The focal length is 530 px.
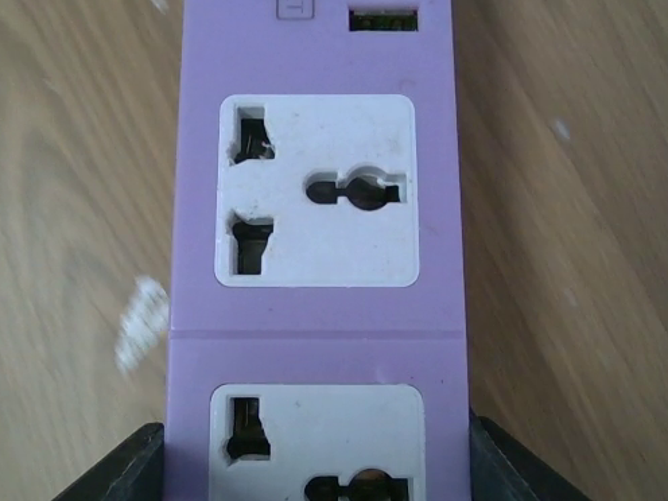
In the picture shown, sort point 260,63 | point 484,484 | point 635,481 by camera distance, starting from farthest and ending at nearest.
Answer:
1. point 635,481
2. point 260,63
3. point 484,484

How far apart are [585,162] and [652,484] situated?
2.99 inches

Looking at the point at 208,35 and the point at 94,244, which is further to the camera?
the point at 94,244

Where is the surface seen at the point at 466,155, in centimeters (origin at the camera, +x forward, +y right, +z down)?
(12.9, 3.2, -2.3)

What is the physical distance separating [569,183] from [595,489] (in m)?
0.071

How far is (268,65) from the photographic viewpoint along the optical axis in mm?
93

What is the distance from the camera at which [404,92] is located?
3.65 inches

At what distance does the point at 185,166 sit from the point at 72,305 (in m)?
0.060

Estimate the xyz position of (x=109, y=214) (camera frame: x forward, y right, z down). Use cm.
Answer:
(12.8, -5.5, -0.9)

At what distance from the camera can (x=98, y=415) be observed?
0.403 ft

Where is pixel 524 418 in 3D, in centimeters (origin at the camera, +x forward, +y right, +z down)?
(12.2, 4.4, 3.9)

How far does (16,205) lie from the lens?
0.128 m

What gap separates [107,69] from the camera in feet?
0.431

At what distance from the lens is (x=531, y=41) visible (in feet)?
0.430

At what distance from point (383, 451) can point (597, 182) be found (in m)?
0.086

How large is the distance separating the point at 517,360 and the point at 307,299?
64 mm

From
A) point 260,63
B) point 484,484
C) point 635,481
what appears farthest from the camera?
point 635,481

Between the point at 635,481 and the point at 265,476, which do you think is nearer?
the point at 265,476

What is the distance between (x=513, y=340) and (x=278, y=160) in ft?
0.236

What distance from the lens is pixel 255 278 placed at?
0.085m

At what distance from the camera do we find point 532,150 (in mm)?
128

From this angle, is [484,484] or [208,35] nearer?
[484,484]

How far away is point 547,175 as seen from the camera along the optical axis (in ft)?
0.419
